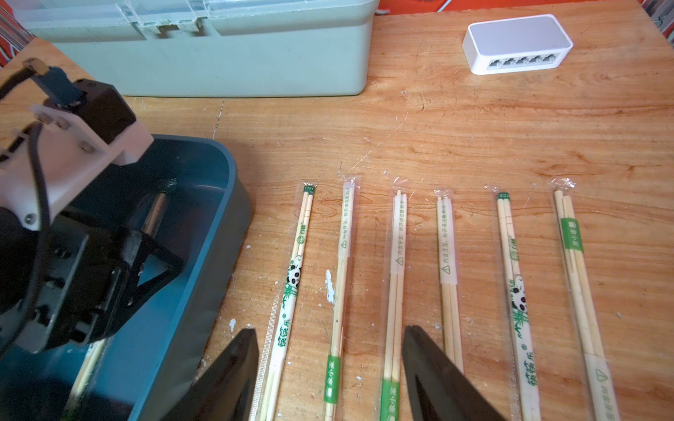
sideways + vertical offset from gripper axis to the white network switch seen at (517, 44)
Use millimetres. 226 mm right, then 123 mm up.
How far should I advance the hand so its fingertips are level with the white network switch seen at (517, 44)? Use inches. 11.0 in.
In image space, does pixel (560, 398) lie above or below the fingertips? Below.
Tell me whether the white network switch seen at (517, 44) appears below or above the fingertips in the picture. Above.
